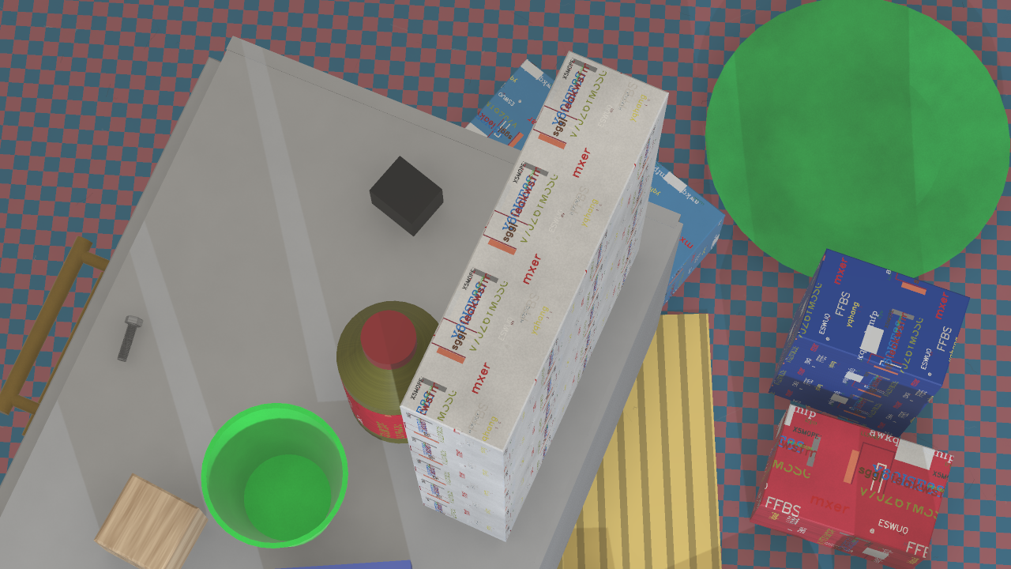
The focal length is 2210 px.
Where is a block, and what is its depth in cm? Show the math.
Location: (406, 196)
Edge pixels: (382, 176), (431, 215)
Size in the image = √((431 - 382)² + (215 - 176)²) = 63 px
Real size ≈ 3.7 cm
Depth = focal length · real size / size in the image = 2210 · 3.7 / 63 = 129.8 cm
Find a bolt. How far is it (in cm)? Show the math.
Location: (129, 336)
Edge pixels: (123, 361), (135, 317)
Size in the image = √((135 - 123)² + (361 - 317)²) = 46 px
Real size ≈ 2.7 cm
Depth = focal length · real size / size in the image = 2210 · 2.7 / 46 = 129.7 cm
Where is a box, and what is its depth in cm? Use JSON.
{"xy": [534, 296], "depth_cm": 105.1}
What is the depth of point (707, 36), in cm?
166.2
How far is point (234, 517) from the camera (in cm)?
126.3
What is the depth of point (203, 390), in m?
1.324
